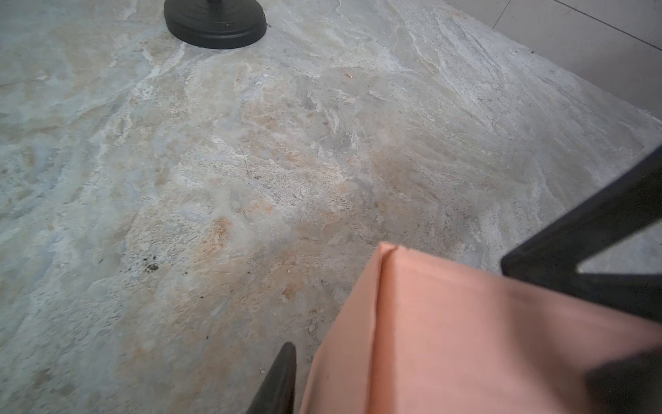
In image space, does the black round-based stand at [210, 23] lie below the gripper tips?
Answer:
No.
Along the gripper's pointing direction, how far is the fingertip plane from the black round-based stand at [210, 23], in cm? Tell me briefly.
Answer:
The black round-based stand: 26.0cm.
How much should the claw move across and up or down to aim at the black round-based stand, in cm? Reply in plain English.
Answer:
11.7cm left and 15.5cm up to line up with the black round-based stand.
